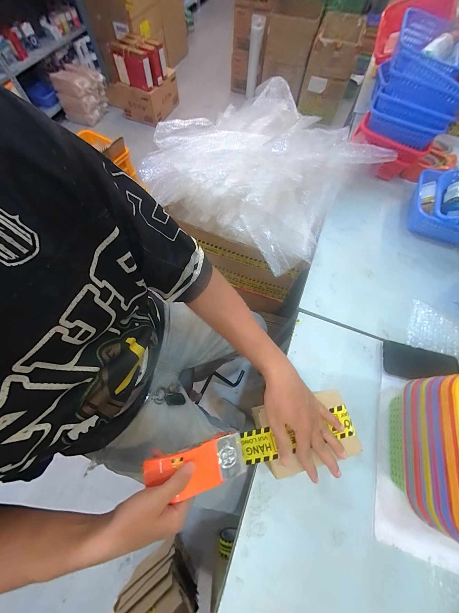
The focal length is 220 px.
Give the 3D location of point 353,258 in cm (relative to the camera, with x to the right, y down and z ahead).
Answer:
(36.3, -14.0, 63.5)

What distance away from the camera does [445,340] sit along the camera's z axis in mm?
412

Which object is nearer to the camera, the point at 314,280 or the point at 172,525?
the point at 172,525

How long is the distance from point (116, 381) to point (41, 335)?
0.158 m

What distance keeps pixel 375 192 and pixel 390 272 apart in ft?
1.118

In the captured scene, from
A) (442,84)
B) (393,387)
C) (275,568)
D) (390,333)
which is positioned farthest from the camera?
(442,84)

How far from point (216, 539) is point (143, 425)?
2.884ft

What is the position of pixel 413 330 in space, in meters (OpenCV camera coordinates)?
(0.373, 0.049, 0.440)

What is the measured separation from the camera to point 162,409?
472 mm

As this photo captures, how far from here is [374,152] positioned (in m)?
0.665

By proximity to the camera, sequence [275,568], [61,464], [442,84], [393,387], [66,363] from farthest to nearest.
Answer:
[61,464] > [442,84] > [393,387] > [275,568] > [66,363]

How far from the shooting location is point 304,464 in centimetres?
33.4

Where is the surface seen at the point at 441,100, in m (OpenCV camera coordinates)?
(0.602, -0.583, 0.617)

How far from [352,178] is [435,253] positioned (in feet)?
1.186

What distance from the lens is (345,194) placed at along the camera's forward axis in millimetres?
746

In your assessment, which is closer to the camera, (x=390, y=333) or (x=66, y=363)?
(x=66, y=363)

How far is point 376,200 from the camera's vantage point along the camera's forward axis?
2.465 feet

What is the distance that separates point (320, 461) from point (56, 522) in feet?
1.239

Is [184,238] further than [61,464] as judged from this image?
No

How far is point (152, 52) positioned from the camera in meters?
1.715

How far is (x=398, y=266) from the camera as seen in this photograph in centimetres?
64.1

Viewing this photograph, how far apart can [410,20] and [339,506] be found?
158.3 centimetres

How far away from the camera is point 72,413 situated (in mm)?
280
